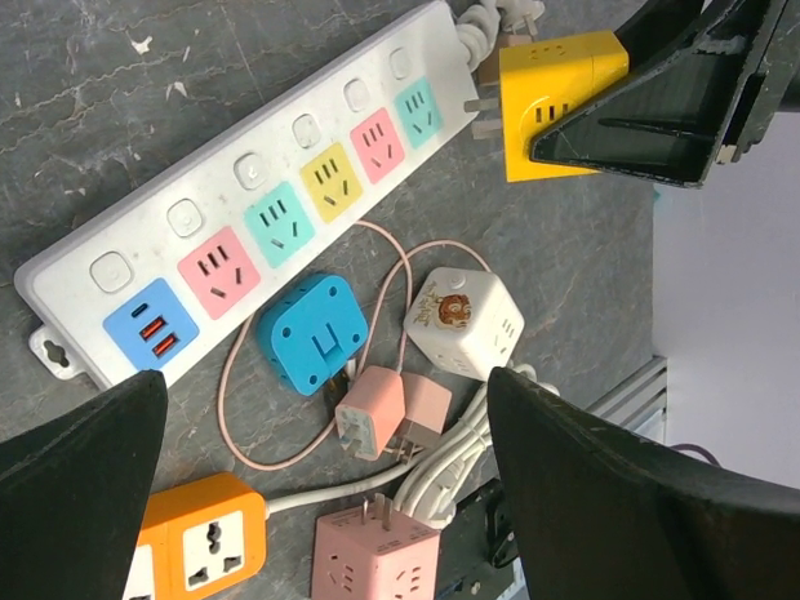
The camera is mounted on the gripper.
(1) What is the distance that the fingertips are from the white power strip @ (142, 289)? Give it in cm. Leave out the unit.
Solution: 12.9
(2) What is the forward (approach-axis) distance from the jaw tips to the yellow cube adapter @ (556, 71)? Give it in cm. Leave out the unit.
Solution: 17.9
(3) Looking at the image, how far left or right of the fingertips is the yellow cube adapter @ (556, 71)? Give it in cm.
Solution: right by 11.2
